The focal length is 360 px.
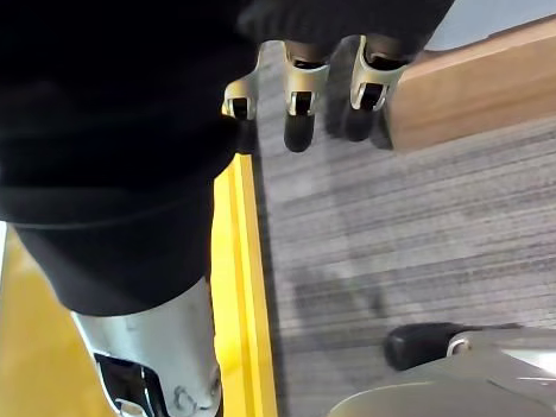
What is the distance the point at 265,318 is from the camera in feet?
1.565

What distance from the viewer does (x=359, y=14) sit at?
0.079 m

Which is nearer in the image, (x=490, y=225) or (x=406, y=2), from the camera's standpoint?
(x=406, y=2)

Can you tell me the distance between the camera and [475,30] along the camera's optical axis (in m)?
0.450

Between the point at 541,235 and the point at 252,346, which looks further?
the point at 541,235

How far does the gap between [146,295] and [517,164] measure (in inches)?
25.86

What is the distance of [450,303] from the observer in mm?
559

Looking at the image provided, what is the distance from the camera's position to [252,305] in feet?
1.482

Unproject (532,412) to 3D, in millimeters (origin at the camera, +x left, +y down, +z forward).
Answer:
(-66, 53, 97)

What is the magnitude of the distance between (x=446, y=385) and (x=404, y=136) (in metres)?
0.559

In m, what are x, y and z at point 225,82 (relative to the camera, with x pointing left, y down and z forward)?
(0.009, -0.021, 0.062)

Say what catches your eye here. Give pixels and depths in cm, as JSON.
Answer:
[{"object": "floor", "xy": [444, 237], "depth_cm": 58.8}]

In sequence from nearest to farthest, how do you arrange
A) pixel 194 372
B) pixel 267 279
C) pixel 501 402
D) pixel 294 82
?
1. pixel 194 372
2. pixel 501 402
3. pixel 294 82
4. pixel 267 279

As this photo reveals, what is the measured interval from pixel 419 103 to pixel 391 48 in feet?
1.496

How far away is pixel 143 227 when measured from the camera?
0.176 ft

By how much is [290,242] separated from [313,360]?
205 millimetres

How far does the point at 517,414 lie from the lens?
9.6cm

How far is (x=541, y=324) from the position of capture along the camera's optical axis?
51.9 cm
